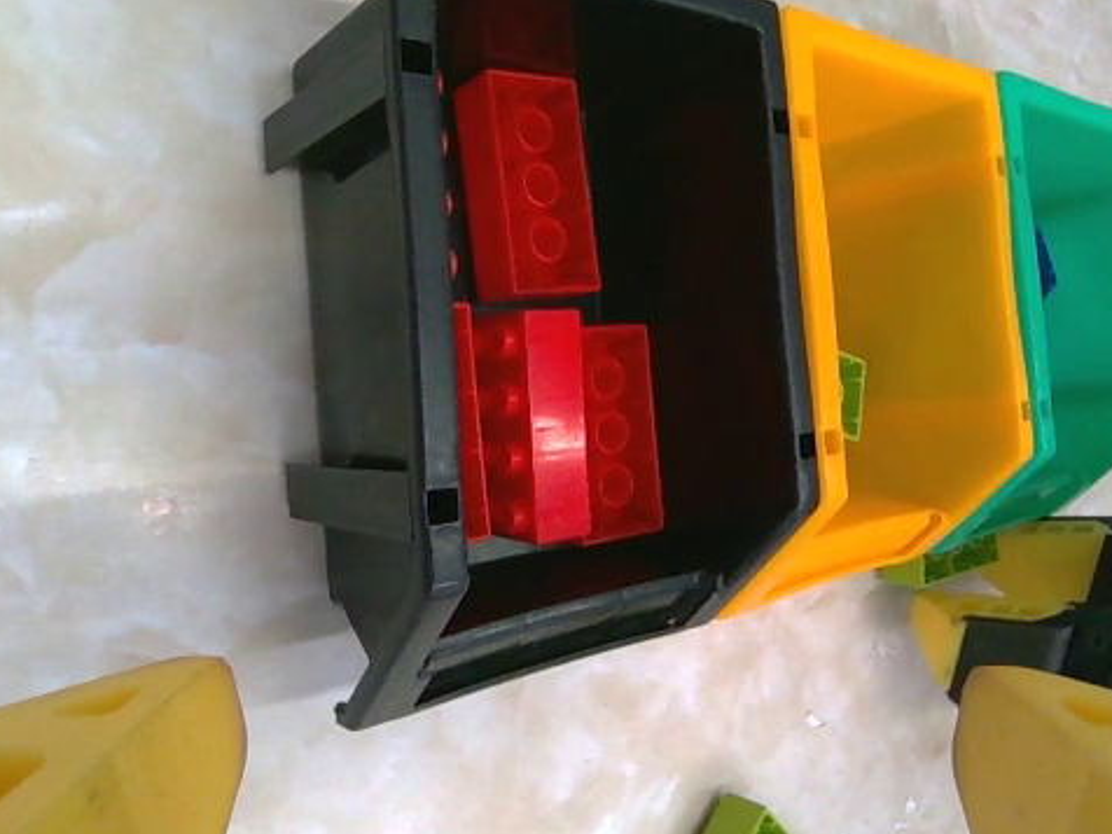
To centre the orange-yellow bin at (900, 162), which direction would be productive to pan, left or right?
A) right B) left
A
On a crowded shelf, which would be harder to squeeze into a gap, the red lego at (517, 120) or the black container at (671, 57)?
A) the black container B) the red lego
A
